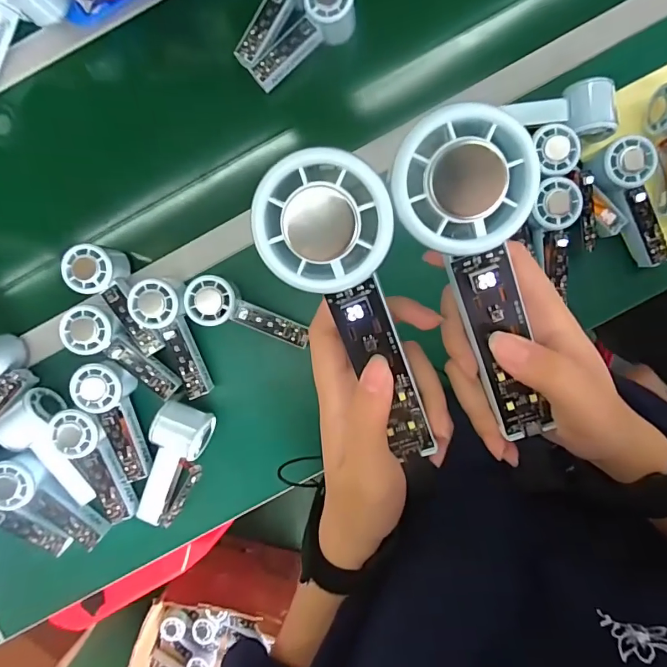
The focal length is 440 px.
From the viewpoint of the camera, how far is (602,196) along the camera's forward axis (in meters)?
0.495

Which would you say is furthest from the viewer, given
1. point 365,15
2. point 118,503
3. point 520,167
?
point 365,15

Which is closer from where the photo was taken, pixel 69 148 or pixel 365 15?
pixel 365 15

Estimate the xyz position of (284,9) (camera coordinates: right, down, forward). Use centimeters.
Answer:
(-6.0, -39.7, 51.1)

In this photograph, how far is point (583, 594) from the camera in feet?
0.797

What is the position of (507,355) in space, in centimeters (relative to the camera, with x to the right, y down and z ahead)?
(7.6, 0.9, 19.0)

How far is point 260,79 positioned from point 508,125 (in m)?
0.456

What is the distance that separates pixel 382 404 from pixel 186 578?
104.1 centimetres

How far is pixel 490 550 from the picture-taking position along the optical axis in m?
0.261

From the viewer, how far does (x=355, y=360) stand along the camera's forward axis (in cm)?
21.0

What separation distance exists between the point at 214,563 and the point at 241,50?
3.408 feet

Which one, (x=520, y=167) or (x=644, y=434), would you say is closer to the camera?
(x=520, y=167)

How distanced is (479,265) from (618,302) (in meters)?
0.466

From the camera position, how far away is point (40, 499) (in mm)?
546

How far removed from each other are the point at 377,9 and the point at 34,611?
958 mm

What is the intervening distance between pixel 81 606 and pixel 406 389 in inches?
33.17

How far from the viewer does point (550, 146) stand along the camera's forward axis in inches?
18.51

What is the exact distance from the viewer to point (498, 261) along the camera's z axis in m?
0.188

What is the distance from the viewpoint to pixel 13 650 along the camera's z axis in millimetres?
1055

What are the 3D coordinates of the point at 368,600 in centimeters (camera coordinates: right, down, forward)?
(2.0, 14.7, 25.6)

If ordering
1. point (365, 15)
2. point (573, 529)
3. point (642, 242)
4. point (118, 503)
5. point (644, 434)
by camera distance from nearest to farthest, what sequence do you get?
point (644, 434), point (573, 529), point (642, 242), point (118, 503), point (365, 15)

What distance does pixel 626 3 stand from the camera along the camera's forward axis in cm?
53.7
